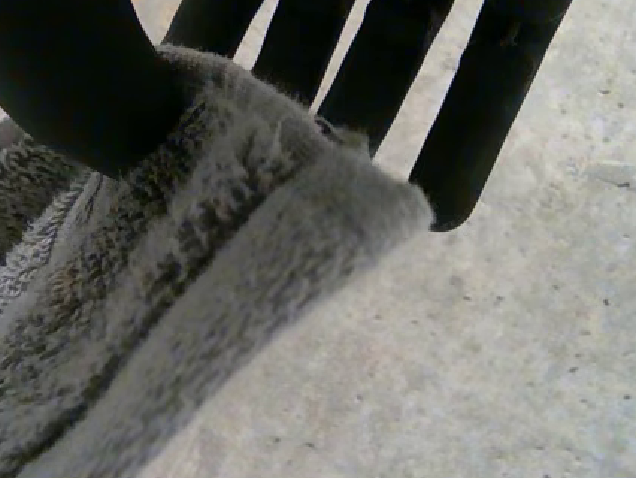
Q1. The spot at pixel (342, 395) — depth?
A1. 673 millimetres

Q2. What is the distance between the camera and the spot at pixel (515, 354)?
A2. 636 millimetres

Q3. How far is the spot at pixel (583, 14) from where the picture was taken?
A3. 653 millimetres

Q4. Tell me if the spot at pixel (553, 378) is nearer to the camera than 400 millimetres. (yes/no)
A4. no

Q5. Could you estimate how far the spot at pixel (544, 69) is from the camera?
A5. 658 millimetres

